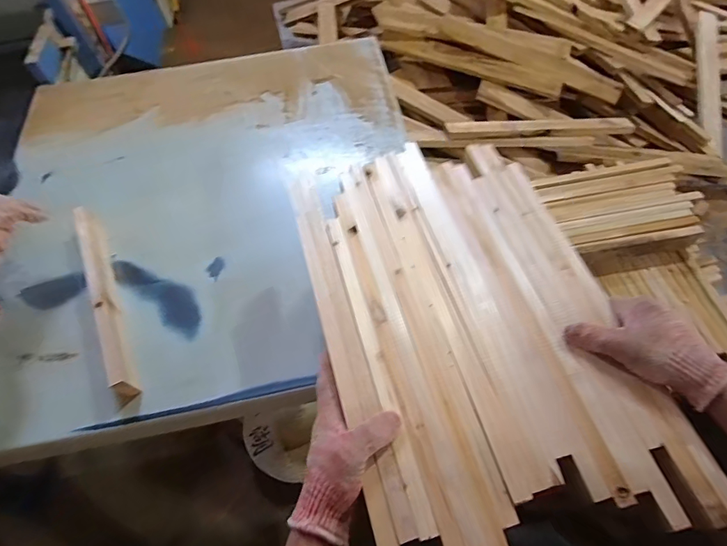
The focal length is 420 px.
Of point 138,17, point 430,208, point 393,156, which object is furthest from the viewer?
point 138,17

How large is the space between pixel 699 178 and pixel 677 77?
0.300 m

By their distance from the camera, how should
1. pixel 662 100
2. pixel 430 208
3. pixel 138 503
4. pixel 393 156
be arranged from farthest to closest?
pixel 138 503, pixel 662 100, pixel 393 156, pixel 430 208

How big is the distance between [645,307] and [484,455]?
0.773ft

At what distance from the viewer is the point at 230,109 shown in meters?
1.031

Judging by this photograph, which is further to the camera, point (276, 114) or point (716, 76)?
point (716, 76)

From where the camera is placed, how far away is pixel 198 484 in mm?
1343

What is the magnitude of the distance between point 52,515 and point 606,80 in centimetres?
185.9

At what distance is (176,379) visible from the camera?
658 mm

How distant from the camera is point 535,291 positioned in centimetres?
49.9

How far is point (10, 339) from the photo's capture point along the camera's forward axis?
2.391ft

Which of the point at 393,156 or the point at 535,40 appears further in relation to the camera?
the point at 535,40

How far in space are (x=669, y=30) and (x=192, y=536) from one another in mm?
2159

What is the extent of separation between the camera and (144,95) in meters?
1.091

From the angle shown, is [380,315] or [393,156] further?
[393,156]

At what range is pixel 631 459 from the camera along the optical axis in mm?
377

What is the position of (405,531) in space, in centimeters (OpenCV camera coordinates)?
(3.8, 23.3, 35.9)

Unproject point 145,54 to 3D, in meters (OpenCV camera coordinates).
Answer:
(-0.721, -0.721, 1.544)

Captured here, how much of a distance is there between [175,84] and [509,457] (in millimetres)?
1109

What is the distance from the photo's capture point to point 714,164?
3.363 ft

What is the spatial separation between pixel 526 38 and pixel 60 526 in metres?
1.829

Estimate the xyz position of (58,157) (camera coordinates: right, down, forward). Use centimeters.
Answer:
(-64.1, -23.8, 97.1)

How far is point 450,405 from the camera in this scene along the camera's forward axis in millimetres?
421
